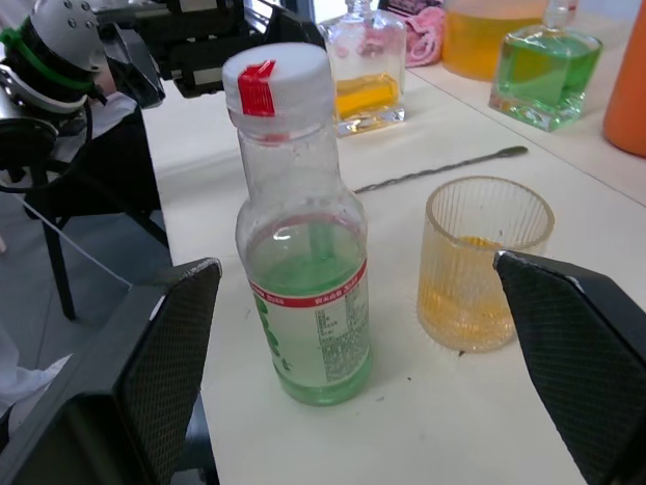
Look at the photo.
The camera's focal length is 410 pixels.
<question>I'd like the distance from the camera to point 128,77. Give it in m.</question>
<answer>Close to 0.166 meters.</answer>
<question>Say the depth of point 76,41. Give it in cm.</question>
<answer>28.8 centimeters, roughly.</answer>
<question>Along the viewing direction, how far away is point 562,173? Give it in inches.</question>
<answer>About 15.8 inches from the camera.</answer>
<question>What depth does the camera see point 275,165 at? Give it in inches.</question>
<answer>The depth is 6.0 inches.</answer>
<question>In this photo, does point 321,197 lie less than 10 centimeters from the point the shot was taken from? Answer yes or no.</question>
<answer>no</answer>
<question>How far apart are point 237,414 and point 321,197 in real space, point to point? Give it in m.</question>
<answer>I get 0.156 meters.</answer>
